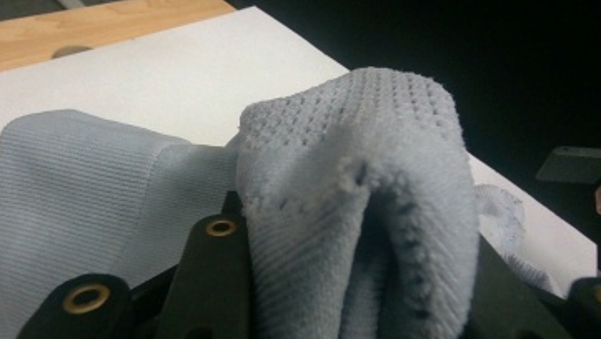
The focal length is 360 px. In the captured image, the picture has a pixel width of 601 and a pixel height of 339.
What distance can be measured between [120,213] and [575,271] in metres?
0.41

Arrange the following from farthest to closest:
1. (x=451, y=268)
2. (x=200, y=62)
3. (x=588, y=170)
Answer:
(x=200, y=62) > (x=588, y=170) > (x=451, y=268)

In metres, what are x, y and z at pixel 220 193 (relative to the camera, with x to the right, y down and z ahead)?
(-0.031, 0.009, 0.138)

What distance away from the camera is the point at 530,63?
620mm

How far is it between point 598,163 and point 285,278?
27.1 centimetres

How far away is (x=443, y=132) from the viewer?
0.227ft

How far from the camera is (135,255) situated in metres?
0.13

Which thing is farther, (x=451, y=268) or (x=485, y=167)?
(x=485, y=167)

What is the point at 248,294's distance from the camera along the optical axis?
62 millimetres

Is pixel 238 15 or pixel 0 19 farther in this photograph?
pixel 0 19

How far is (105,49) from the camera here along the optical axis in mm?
335

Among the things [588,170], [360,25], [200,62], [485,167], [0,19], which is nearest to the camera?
[588,170]

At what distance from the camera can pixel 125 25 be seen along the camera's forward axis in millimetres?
402

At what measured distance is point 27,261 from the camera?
0.421 feet

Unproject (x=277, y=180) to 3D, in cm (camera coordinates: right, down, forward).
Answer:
(-0.5, 0.2, 7.5)

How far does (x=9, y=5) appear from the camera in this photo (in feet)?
3.98

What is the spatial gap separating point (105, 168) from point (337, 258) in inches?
4.42

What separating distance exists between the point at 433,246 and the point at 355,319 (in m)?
0.02

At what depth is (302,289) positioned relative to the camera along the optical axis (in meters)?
0.06

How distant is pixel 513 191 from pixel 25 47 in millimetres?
528

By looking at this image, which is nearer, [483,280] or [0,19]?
[483,280]

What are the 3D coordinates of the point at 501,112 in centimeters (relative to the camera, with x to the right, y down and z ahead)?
(36.5, -10.5, 67.3)

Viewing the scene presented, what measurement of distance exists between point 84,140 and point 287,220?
11.1 centimetres
